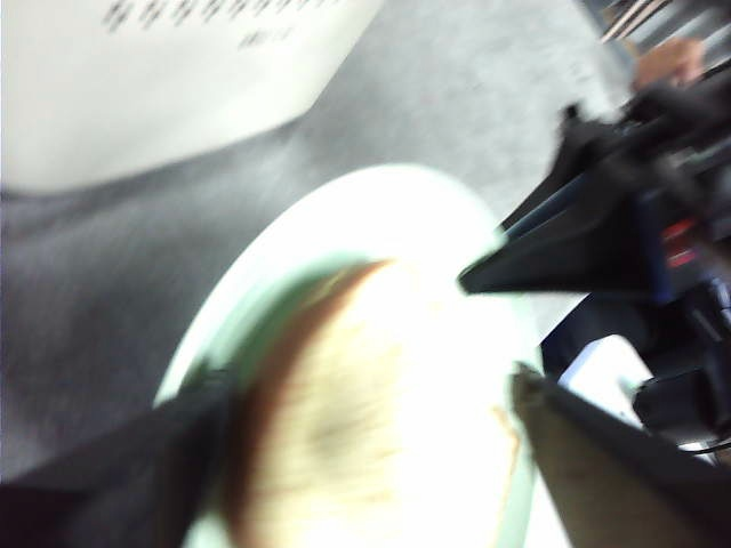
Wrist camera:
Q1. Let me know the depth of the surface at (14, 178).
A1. 0.265 metres

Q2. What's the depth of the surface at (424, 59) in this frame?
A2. 0.554 metres

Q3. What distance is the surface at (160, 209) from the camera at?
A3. 0.330 metres

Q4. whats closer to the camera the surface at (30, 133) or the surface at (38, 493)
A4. the surface at (38, 493)

